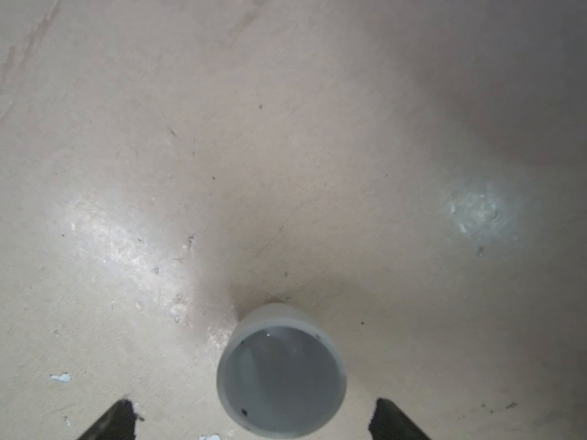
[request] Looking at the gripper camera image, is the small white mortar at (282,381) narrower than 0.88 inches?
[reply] No
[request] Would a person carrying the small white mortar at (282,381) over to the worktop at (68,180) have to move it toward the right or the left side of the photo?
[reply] left
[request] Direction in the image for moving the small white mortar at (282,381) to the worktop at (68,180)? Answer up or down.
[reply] up
